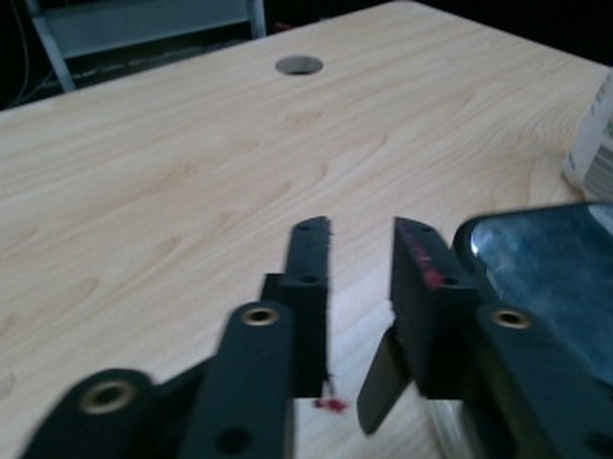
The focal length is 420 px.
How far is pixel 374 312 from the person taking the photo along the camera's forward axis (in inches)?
8.51

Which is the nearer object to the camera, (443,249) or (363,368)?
(443,249)

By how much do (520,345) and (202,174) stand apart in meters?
0.267

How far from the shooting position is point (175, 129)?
0.343 m

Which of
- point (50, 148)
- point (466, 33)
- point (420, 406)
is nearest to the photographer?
point (420, 406)

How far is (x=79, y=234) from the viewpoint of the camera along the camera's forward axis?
0.261 meters

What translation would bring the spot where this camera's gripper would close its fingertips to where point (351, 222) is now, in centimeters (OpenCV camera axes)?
(1.5, -1.2, 15.0)

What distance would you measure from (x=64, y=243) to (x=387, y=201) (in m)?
0.204

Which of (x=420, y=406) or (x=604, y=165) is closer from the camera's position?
(x=420, y=406)

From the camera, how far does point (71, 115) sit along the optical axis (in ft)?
1.186

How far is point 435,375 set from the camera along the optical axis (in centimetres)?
7.9

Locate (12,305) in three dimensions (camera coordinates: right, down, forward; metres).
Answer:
(-0.155, 0.040, 0.224)

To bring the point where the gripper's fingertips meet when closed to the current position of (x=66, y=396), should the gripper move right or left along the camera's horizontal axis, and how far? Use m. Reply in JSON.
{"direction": "left", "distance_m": 0.046}

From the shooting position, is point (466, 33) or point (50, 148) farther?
point (466, 33)

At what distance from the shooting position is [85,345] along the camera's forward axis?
207 millimetres

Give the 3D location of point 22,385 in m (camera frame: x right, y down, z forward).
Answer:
(-0.130, 0.071, 0.193)

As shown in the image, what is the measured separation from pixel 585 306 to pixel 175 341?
0.174 metres

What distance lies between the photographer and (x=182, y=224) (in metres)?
0.264

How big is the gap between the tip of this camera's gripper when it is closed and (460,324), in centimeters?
4.2

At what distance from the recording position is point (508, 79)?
0.401 m

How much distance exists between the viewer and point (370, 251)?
24.6 cm

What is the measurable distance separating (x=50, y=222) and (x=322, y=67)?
0.285 m

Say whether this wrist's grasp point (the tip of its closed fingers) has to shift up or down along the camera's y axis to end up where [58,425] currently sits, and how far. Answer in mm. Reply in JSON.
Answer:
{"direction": "down", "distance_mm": 17}

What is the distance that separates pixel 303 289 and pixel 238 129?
0.940 ft

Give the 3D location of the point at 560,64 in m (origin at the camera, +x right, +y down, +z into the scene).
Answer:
(0.267, -0.174, 0.425)

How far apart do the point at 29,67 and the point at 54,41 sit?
21.8 centimetres

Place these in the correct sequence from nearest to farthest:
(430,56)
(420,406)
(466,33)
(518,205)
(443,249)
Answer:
(443,249)
(420,406)
(518,205)
(430,56)
(466,33)
